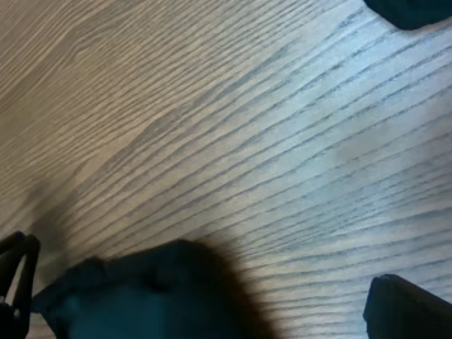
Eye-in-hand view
1. What offset, measured in the gripper's frame, separates the fingertips from the loose black garment at pixel (x=141, y=311)? No need to be exact. Write numbers in words.
Two centimetres to the left, sixteen centimetres down, fourteen centimetres forward
